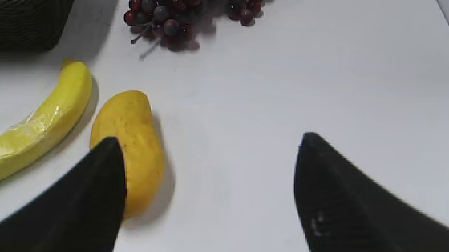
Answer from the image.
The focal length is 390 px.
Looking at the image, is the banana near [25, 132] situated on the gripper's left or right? left
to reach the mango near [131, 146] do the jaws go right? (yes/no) No
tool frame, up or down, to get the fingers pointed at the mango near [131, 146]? down
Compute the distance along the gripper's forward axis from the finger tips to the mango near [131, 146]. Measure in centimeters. 16.3
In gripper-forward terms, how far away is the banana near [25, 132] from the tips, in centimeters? 19.4
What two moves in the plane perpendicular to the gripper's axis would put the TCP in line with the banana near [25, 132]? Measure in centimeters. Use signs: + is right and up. -15.5, -10.1
